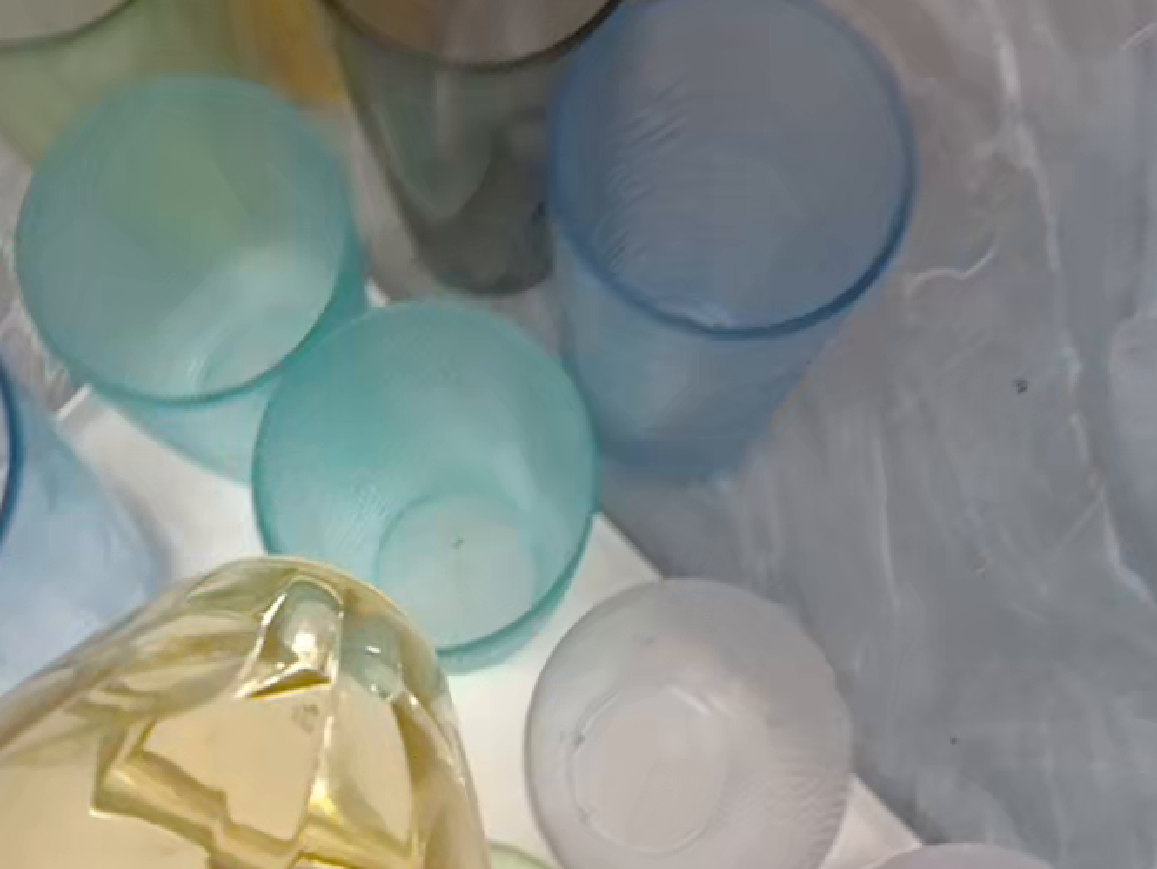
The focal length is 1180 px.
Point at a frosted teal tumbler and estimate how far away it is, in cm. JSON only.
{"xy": [421, 450], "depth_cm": 27.0}
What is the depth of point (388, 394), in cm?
27.2
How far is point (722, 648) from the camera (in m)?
0.28
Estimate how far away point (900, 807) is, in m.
0.37
